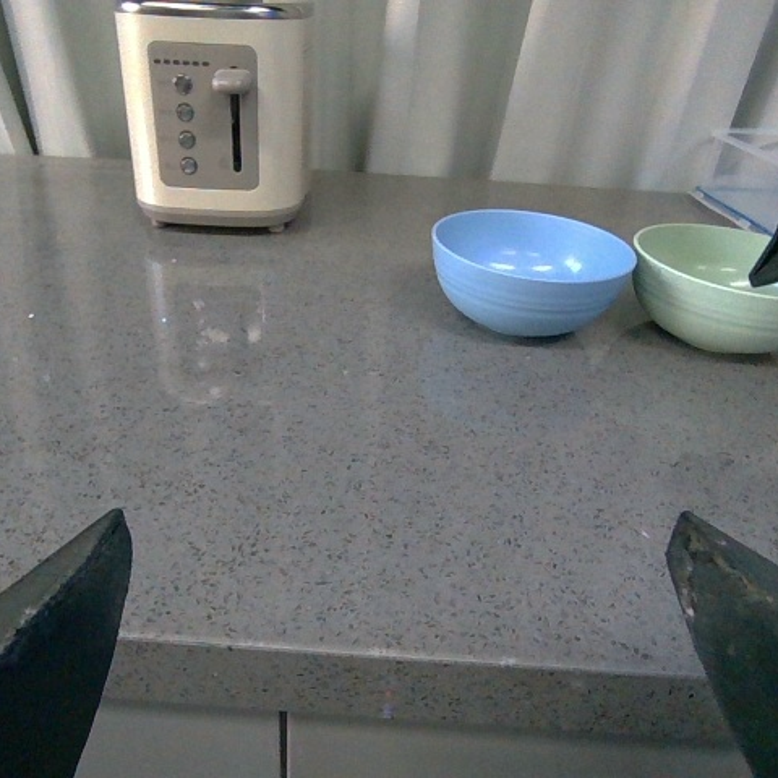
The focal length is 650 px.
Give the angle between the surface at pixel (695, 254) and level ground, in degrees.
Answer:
54
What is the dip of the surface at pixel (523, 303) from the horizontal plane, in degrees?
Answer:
75
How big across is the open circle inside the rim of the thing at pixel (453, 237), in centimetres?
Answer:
12.6
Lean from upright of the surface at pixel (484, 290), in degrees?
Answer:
15
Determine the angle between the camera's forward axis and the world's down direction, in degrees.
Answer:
58
